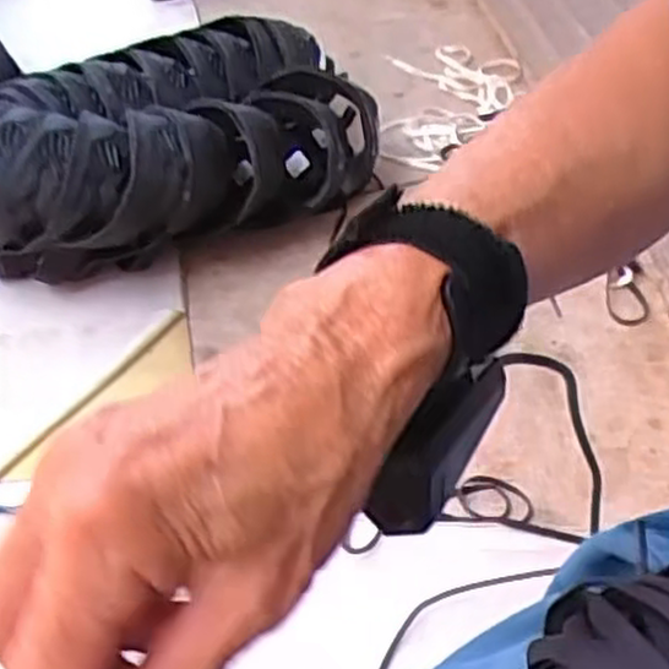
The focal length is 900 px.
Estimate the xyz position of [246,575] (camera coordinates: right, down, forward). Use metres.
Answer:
(-0.021, 0.057, 0.209)

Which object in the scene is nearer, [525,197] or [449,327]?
[449,327]

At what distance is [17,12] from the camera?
5.596 feet

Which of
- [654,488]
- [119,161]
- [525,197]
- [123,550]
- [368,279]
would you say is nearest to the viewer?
[123,550]

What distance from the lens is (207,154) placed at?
1.05 m

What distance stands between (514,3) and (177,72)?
576mm

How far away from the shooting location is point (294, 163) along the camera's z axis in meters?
1.18

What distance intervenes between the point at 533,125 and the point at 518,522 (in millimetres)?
579

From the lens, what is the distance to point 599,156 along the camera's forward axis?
0.933ft

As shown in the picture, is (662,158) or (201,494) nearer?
(201,494)

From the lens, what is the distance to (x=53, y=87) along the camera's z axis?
1155mm

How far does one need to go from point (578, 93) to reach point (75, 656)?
0.728 ft

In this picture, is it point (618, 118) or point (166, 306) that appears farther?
point (166, 306)

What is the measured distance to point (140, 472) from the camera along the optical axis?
199 millimetres

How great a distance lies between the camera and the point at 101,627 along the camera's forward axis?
196 millimetres

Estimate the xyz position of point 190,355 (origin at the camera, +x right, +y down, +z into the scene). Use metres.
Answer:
(-0.162, 0.024, 1.009)

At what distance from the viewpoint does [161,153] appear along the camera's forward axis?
100.4 centimetres

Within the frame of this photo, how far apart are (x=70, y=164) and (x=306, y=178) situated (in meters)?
0.34

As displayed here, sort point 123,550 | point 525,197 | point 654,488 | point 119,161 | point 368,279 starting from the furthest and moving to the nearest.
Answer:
point 119,161
point 654,488
point 525,197
point 368,279
point 123,550

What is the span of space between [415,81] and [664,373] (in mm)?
689

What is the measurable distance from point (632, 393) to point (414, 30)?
2.953 ft

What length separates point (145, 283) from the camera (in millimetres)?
1071

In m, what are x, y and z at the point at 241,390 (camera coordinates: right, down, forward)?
(-0.023, 0.014, 0.218)
